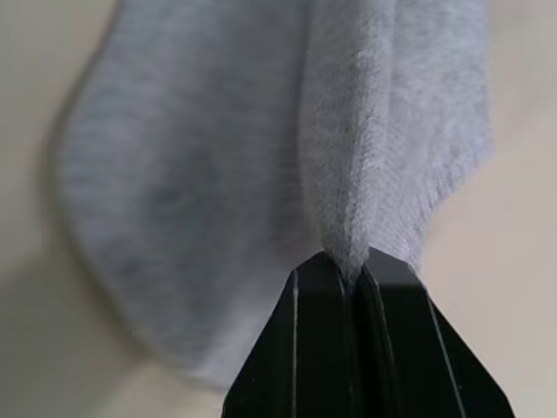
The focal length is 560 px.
Operator: Along the viewing direction, how far away is the spot at pixel <40, 217>?
(A) 11 cm
(B) 46 cm
(C) 17 cm
(D) 28 cm
Robot: A
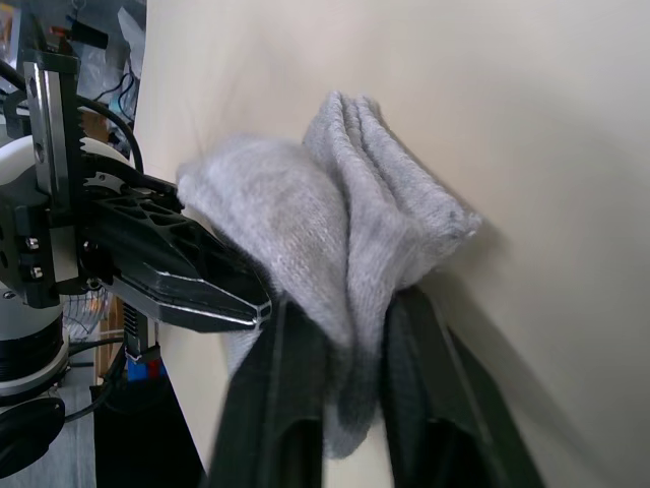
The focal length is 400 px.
Operator: Along the viewing direction, how far away is the spot at pixel <633, 160>?
(A) 27 cm
(B) 13 cm
(C) 6 cm
Robot: C
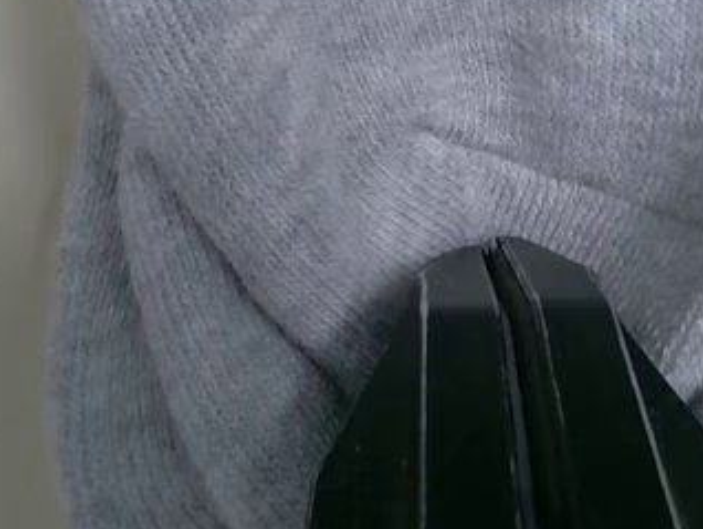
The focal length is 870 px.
Operator: Along the viewing direction, how far away is the spot at pixel <191, 401>?
(A) 8 cm
(B) 16 cm
Robot: A
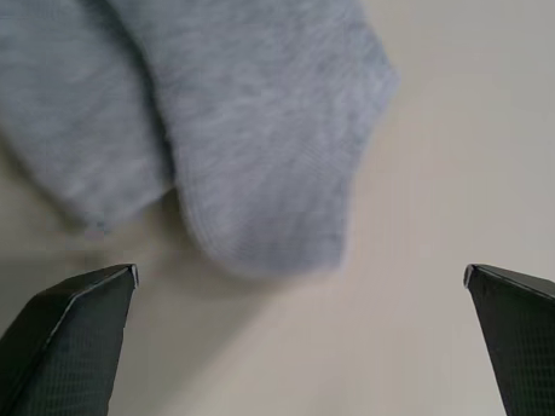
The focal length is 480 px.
Operator: Along the viewing direction, how far away is the spot at pixel <266, 231>?
(A) 7 cm
(B) 12 cm
Robot: B
